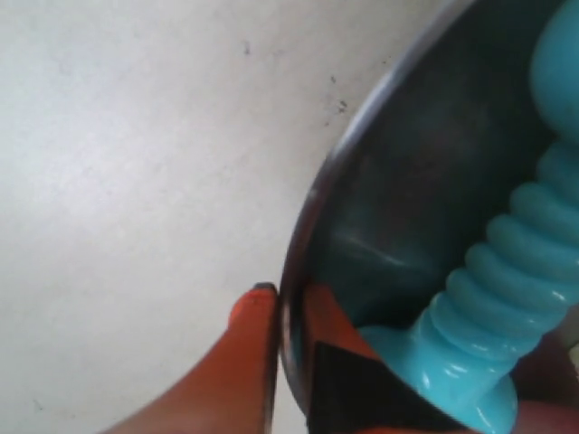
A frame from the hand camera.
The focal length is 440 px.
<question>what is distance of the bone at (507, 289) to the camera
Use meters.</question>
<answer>0.093</answer>
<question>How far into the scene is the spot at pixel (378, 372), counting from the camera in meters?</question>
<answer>0.076</answer>
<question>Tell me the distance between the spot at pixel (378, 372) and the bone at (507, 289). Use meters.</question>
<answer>0.036</answer>
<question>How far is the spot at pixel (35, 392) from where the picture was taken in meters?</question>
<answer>0.203</answer>
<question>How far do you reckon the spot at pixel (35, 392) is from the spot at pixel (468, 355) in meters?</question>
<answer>0.192</answer>
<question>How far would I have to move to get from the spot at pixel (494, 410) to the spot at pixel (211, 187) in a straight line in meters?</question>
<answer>0.104</answer>
